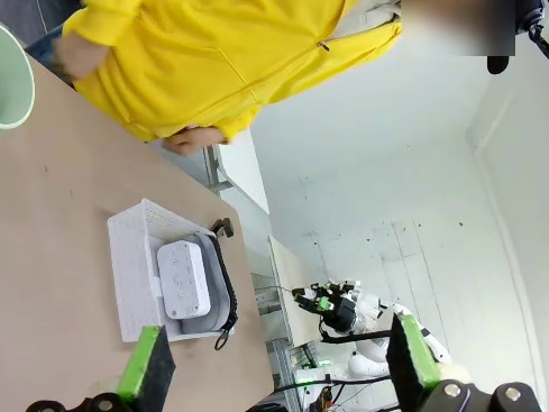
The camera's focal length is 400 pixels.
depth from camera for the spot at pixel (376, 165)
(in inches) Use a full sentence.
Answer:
Measured from the camera, the spot at pixel (376, 165) is 155.8in away.
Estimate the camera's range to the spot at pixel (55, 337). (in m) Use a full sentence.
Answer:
The distance from the camera to the spot at pixel (55, 337) is 0.412m.
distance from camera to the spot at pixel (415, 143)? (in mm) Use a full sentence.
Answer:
From the lens, the spot at pixel (415, 143) is about 3801mm away.
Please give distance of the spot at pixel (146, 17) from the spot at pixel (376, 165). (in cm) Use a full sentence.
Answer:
The straight-line distance between the spot at pixel (146, 17) and the spot at pixel (376, 165) is 354.8cm.
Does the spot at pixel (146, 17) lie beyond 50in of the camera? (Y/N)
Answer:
N
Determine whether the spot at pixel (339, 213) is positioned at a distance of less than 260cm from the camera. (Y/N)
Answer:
N
